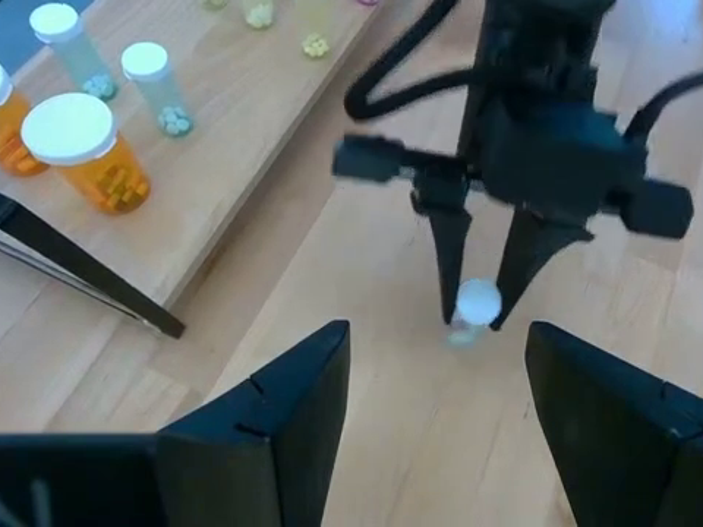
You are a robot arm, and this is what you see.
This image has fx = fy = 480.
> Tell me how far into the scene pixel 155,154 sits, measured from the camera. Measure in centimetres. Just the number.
34.5
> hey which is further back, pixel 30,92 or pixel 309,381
pixel 30,92
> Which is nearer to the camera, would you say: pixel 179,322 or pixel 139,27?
pixel 179,322
